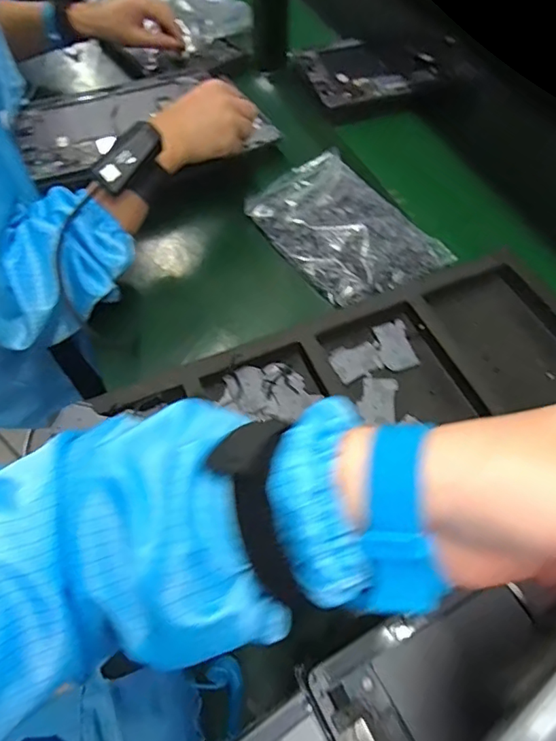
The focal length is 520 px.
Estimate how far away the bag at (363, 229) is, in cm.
59.5
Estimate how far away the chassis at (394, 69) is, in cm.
77.0
